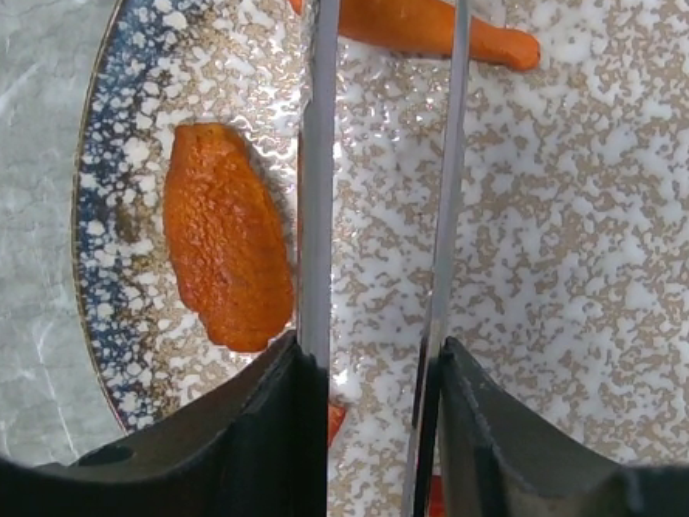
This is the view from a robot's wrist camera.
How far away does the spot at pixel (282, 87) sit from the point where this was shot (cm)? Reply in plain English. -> The z-distance from the camera to the spot at pixel (282, 87) is 17.9 centimeters.
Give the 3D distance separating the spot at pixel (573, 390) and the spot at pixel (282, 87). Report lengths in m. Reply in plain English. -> The 3D distance between the spot at pixel (573, 390) and the spot at pixel (282, 87) comes to 0.131 meters.
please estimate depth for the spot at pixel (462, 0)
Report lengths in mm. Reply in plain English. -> The spot at pixel (462, 0) is at a depth of 167 millimeters.
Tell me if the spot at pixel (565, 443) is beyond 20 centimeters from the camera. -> No
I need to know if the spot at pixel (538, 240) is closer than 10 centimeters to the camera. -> No
